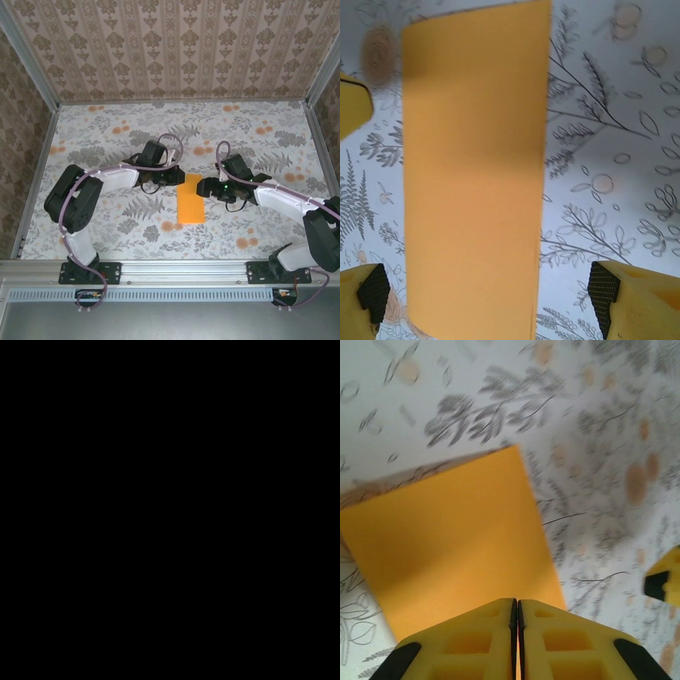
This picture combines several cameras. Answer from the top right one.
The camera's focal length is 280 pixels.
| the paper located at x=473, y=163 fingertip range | 0.08 meters |
